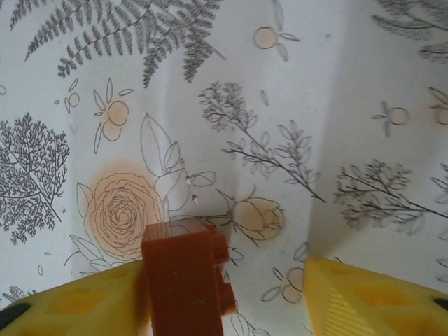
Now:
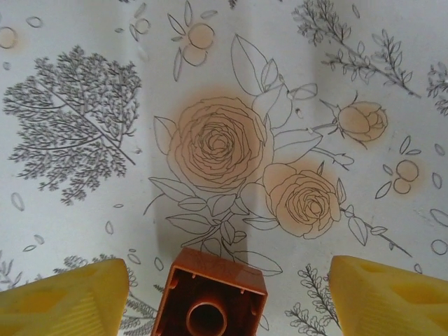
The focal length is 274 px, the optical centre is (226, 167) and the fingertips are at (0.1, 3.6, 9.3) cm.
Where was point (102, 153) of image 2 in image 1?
[39, 207]
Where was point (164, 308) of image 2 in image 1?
out of view
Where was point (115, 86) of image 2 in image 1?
[51, 151]
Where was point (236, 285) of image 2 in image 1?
out of view
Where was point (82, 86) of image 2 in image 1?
[29, 148]
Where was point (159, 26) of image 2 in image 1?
[86, 100]
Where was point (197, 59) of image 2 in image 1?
[112, 135]
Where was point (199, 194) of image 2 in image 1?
[106, 258]
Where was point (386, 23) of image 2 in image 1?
[296, 114]
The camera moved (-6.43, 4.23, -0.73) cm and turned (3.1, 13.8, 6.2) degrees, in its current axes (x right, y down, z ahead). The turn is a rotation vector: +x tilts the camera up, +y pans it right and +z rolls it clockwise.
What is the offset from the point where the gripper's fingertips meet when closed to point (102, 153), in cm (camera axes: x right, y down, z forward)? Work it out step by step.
Match in image 1: (39, 207)
Lens distortion: small
Without the rotation = (39, 207) rotated by (-3.1, -13.8, -6.2) degrees = (-75, 263)
Shift in x = -75 - 102 = -177 px
Pixels from centre = -75 - 226 = -301 px
Depth = (focal length · move right - pixels from centre · move ahead) / shift = (274 · (-6.43) - (-301) · (-0.73)) / (-177) = (-1761.82 - 219.73) / (-177) = -1981.55 / (-177) = 11.2 cm
Right of the camera = (x - centre x) · depth / focal length = (102 - 226) · 11.2 / 274 = -5.1 cm
Down from the camera = (y - centre y) · depth / focal length = (153 - 167) · 11.2 / 274 = -0.6 cm
Offset = (right, down, depth) - fingertips = (-5.1, -0.6, 11.2) - (0.1, 3.6, 9.3) = (-5.2, -4.2, 1.9) cm
Would the fingertips close on that exact spot? no
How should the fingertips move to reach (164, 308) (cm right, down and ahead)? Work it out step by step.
Match in image 1: out of view, so can't triangulate
Depth by eye ≈ 8.8 cm
Right of the camera = (x - centre x) · depth / focal length = (164 - 226) · 8.8 / 274 = -2.0 cm
Down from the camera = (y - centre y) · depth / focal length = (308 - 167) · 8.8 / 274 = 4.5 cm
Offset = (right, down, depth) - fingertips = (-2.0, 4.5, 8.8) - (0.1, 3.6, 9.3) = (-2.1, 0.9, -0.5) cm
Would the fingertips close on that exact spot? maybe
